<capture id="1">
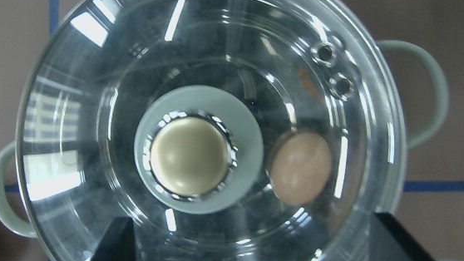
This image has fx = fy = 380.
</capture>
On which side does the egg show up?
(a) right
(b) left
(a)
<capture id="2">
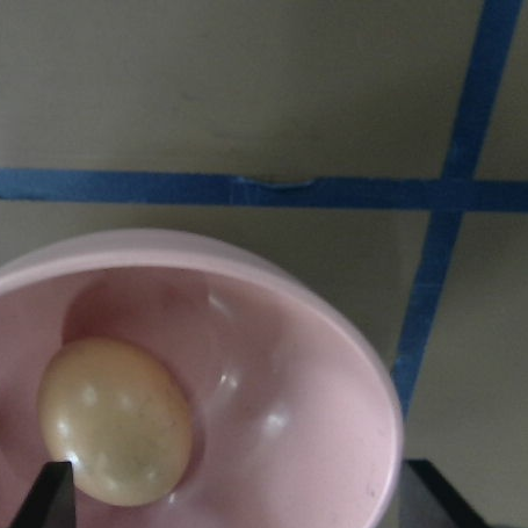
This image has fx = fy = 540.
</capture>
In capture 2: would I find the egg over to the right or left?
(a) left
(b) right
(a)
